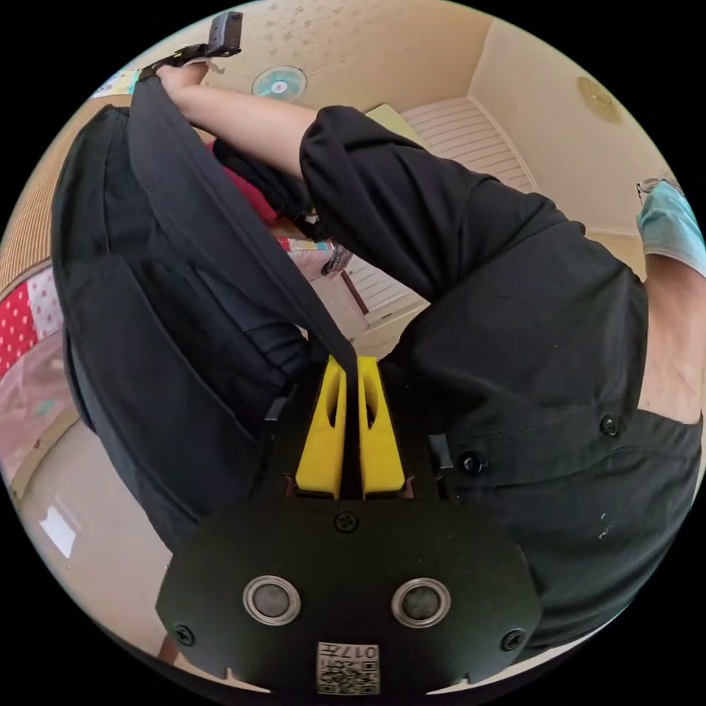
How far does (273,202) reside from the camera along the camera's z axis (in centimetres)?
47.3
